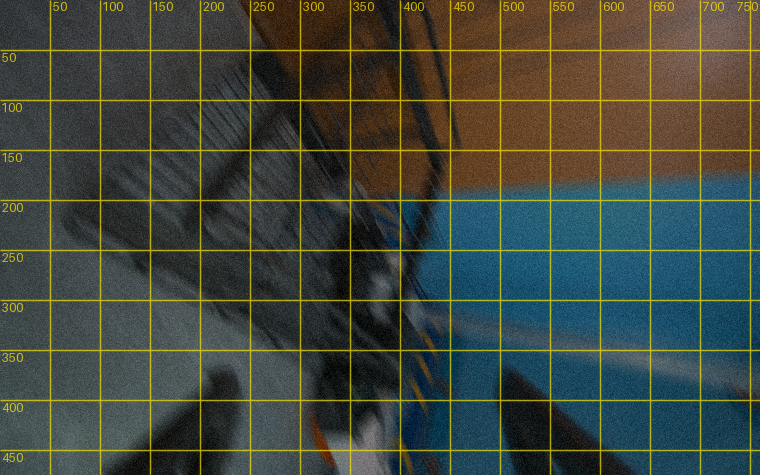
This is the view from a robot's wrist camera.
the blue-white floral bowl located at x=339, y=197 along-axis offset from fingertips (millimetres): 318
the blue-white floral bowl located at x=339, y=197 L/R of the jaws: left
